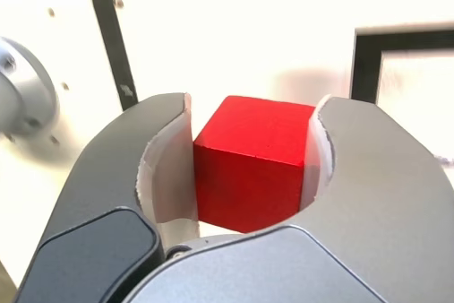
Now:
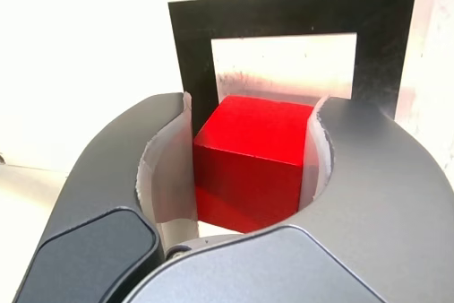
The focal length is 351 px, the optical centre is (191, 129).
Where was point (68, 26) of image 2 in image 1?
[266, 46]
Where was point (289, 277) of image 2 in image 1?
on the gripper
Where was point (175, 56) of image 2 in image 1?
[350, 68]
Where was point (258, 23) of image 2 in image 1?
[420, 46]
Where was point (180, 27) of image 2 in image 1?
[360, 48]
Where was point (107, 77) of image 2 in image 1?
[287, 83]
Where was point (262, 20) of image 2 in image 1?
[424, 44]
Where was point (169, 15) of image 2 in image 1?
[353, 40]
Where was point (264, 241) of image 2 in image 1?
on the gripper
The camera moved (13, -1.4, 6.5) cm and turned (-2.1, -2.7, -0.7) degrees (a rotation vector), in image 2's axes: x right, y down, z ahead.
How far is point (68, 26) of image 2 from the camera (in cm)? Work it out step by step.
Match in image 1: (266, 46)
Lens distortion: small
Without the rotation = (266, 46) rotated by (2.1, 2.7, 0.7) degrees = (285, 32)
Parallax in x = 285 - 68 = 217 px
Pixels from centre = 285 - 191 = 94 px
Depth = (focal length * move right - pixels from centre * move ahead) / parallax = (351 * 13 - 94 * 6.5) / 217 = (4563 - 611) / 217 = 3952 / 217 = 18.2 cm
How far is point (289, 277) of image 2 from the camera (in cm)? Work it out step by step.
Match in image 1: it moves with the camera, so can't triangulate
Depth by eye ~ 5.5 cm
